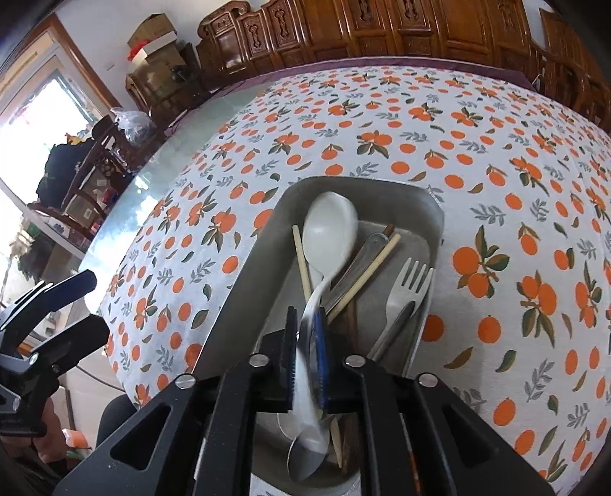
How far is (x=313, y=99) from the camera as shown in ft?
1.292

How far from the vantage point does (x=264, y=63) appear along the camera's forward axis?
108.9 cm

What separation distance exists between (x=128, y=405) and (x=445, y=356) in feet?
1.131

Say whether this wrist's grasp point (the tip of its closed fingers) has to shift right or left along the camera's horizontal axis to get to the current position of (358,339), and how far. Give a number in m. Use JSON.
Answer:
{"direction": "right", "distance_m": 0.038}

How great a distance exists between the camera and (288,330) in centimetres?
10.0

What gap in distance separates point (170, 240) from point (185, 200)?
85 millimetres

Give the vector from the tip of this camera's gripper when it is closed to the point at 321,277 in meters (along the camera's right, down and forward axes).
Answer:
(0.011, -0.022, 0.038)

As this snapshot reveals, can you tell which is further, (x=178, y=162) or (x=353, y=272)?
(x=178, y=162)

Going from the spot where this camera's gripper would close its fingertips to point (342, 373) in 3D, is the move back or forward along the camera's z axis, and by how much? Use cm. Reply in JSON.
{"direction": "back", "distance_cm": 5.3}

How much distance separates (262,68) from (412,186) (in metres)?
1.556

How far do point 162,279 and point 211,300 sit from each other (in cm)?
10.6

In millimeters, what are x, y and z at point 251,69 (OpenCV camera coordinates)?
(-347, -1241, 1157)

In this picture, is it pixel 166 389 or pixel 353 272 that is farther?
pixel 353 272

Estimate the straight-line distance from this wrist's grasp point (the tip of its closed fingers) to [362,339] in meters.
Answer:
0.056

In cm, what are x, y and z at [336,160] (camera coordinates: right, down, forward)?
(3.9, -11.8, 26.8)

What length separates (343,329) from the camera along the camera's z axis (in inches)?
6.42

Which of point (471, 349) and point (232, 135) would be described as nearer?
point (471, 349)

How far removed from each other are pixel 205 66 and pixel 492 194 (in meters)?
2.017

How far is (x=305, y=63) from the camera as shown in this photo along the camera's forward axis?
0.991m

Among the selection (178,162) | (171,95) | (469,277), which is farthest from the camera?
(171,95)

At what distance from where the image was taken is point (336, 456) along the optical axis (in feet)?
0.394

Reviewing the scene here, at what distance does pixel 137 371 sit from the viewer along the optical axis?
8.44 inches

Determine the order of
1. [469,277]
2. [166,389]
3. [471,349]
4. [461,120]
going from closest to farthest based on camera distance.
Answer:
1. [166,389]
2. [471,349]
3. [469,277]
4. [461,120]

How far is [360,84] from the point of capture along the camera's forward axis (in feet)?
1.243

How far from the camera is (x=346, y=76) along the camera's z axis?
1.396ft

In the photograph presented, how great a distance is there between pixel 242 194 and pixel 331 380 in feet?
0.890

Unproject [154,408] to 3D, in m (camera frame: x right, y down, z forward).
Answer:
(-0.046, 0.046, 0.050)
